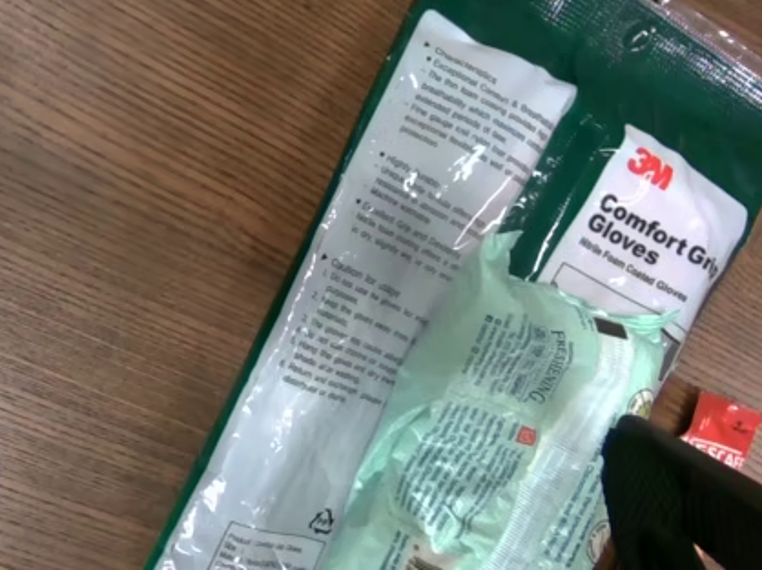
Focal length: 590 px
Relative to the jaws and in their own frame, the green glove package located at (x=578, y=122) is 3.3 inches to the right, 1.0 inches up and 4.2 inches forward.
